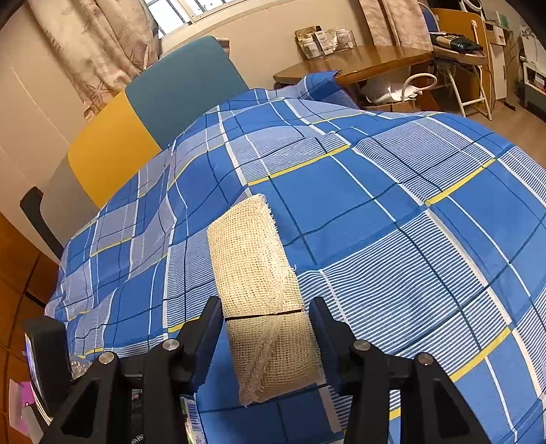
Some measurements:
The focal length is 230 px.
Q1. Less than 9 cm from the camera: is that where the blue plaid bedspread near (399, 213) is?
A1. no

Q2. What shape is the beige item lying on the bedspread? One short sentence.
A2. It is long and roughly rectangular.

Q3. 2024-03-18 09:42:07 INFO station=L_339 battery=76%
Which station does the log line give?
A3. Station L_339

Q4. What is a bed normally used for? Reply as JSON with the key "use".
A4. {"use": "sleeping"}

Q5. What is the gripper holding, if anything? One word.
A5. Nothing

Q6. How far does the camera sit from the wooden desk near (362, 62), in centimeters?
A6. Estimated at 57.3 cm.

